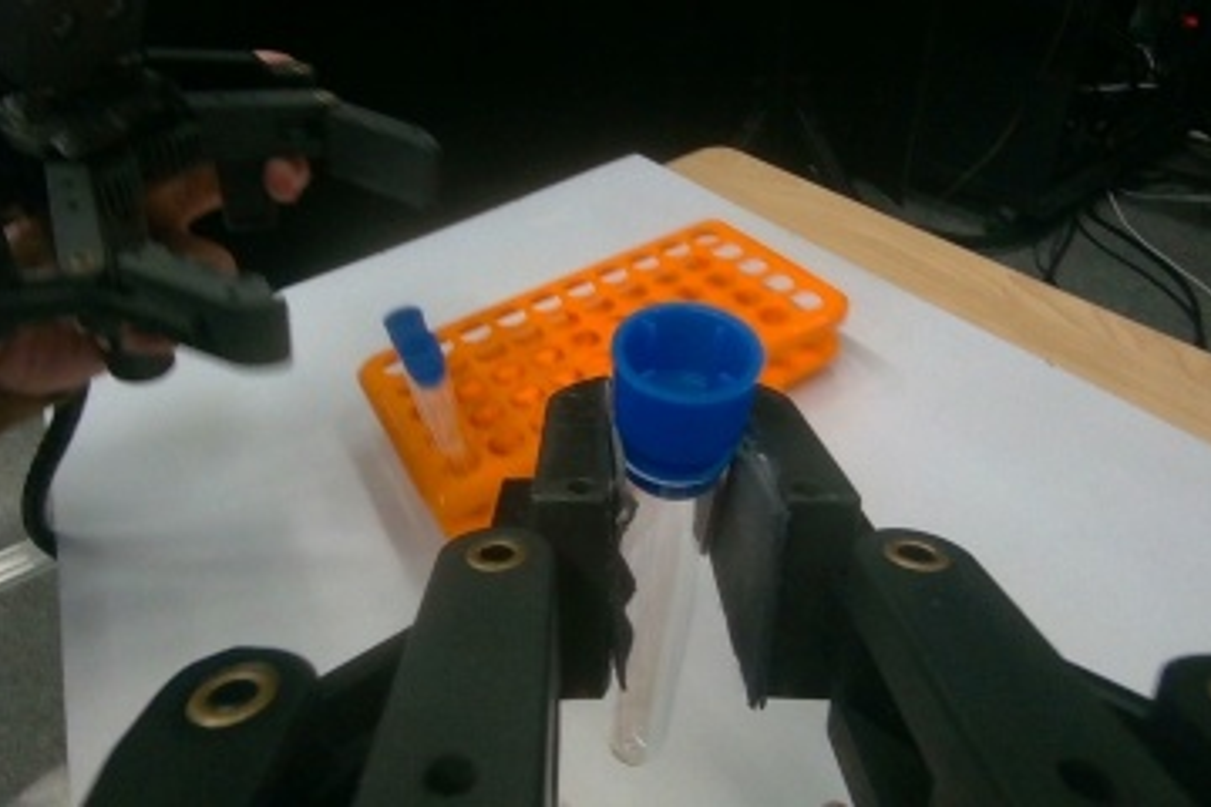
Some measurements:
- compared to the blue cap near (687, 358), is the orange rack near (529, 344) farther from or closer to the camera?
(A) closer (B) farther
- (B) farther
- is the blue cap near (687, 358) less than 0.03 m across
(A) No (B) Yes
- (B) Yes
